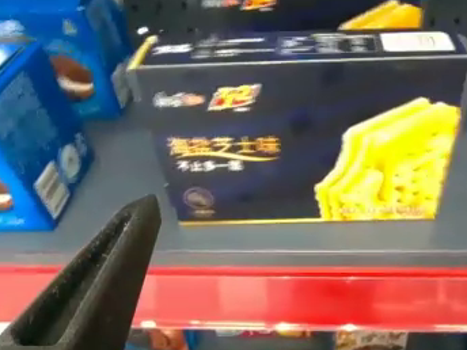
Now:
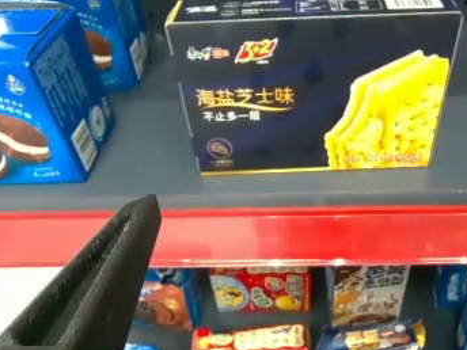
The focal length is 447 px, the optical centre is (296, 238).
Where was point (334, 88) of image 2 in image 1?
[325, 138]
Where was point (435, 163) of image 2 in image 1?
[442, 216]
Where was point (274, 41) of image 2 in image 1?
[255, 87]
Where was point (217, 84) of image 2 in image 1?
[192, 132]
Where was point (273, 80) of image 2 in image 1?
[255, 129]
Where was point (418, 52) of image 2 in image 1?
[422, 99]
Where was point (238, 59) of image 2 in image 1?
[212, 106]
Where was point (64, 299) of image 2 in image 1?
on the gripper
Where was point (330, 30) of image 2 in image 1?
[319, 76]
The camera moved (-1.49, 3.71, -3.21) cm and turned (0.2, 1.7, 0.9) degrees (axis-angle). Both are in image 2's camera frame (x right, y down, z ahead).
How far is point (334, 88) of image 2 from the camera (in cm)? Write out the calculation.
Same point in image 1: (325, 138)
Lens distortion: small
Without the rotation = (325, 138) rotated by (-0.2, -1.7, -0.9) degrees = (310, 139)
Parallax in y = 139 - 88 = 51 px
Pixels from centre = 139 - 238 = -99 px
Depth = (focal length * move down - pixels from centre * move ahead) / parallax = (447 * 3.71 - (-99) * (-3.21)) / 51 = (1658.37 - 317.79) / 51 = 1340.58 / 51 = 26.3 cm
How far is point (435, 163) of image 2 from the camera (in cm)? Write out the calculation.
Same point in image 1: (442, 216)
Lens distortion: small
Without the rotation = (442, 216) rotated by (-0.2, -1.7, -0.9) degrees = (427, 216)
Parallax in y = 216 - 163 = 53 px
Pixels from centre = 216 - 238 = -22 px
Depth = (focal length * move down - pixels from centre * move ahead) / parallax = (447 * 3.71 - (-22) * (-3.21)) / 53 = (1658.37 - 70.62) / 53 = 1587.75 / 53 = 30.0 cm
